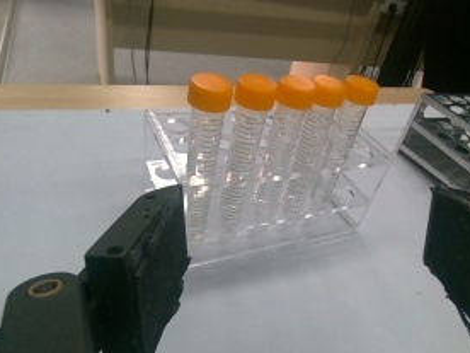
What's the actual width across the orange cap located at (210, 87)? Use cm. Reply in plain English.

Edge to edge, the orange cap located at (210, 87) spans 2 centimetres.

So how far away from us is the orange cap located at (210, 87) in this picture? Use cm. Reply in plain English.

From where the picture was taken, the orange cap located at (210, 87) is about 17 centimetres away.

